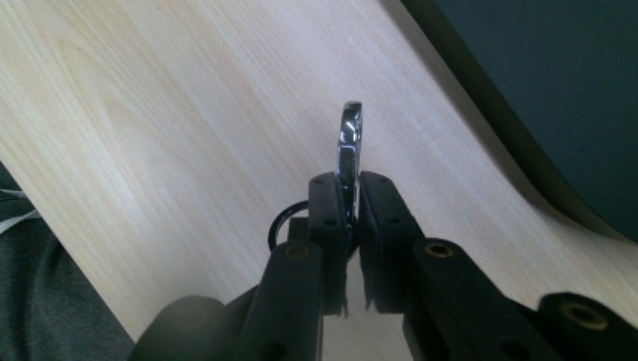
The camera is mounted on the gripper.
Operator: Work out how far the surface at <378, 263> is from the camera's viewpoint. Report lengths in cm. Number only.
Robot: 8
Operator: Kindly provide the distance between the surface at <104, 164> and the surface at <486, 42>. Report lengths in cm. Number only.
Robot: 20
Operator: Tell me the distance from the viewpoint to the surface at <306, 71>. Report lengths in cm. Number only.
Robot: 16
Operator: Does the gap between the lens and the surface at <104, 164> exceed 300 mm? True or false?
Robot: false
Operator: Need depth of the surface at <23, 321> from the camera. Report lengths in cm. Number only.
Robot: 25
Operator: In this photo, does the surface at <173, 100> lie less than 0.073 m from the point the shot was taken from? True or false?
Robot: false
